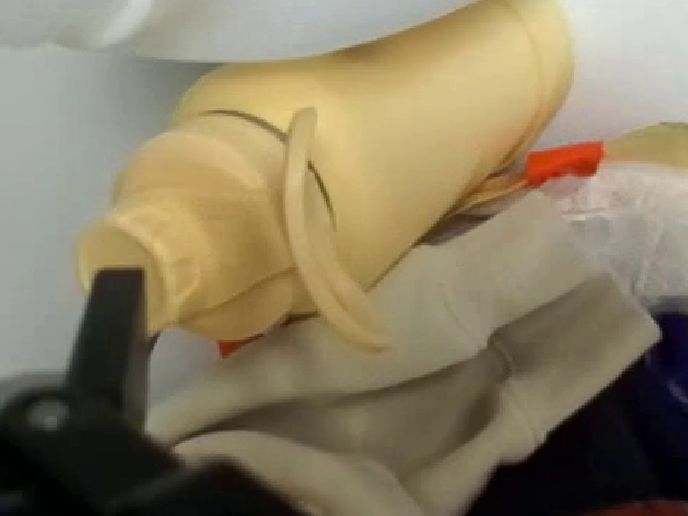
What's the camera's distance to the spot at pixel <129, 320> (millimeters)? About 139 mm.
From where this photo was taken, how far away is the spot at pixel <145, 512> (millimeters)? Looks like 92 mm.
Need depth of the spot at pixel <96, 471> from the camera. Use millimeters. Its depth is about 105 mm.
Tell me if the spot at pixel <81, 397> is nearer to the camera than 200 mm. Yes
